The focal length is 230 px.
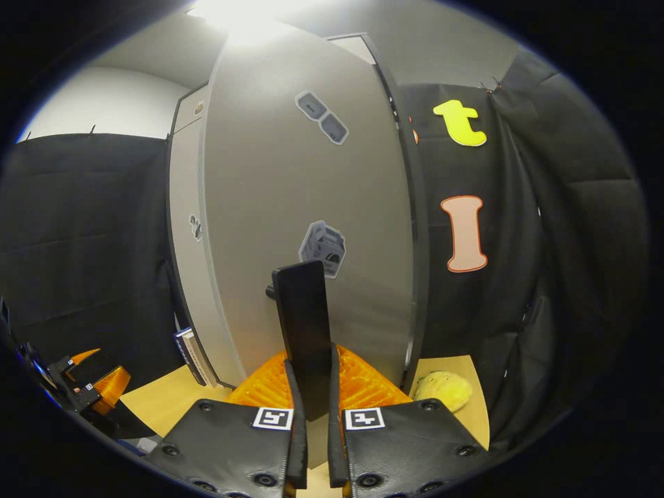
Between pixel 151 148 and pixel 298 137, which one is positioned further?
pixel 151 148

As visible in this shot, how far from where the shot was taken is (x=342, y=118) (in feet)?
0.509

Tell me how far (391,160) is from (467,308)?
695 mm

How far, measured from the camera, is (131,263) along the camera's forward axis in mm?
729

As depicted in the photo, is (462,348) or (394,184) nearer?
(394,184)

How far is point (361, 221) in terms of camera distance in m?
0.159

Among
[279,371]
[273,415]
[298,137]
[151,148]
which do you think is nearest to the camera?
[273,415]

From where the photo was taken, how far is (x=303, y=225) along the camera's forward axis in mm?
157

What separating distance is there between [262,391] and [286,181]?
15.1cm

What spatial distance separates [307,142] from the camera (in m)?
0.153

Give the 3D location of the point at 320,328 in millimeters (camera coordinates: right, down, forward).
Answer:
(-6, 54, 124)

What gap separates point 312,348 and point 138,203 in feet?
3.633

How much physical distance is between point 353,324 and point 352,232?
0.078 meters

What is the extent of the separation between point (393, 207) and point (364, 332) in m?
0.111

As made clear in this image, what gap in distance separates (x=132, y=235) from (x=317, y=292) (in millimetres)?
1105

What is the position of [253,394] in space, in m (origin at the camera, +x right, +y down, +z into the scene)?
(-0.035, 0.077, 0.078)

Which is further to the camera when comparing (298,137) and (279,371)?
(298,137)

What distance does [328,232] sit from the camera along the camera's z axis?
0.517ft

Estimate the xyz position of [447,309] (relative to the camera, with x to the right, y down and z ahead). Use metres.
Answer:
(0.396, 0.228, 0.656)

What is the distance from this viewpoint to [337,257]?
157 millimetres

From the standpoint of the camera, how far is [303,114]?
153mm

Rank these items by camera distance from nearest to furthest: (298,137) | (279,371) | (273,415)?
1. (273,415)
2. (279,371)
3. (298,137)

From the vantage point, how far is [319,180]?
15.6 centimetres
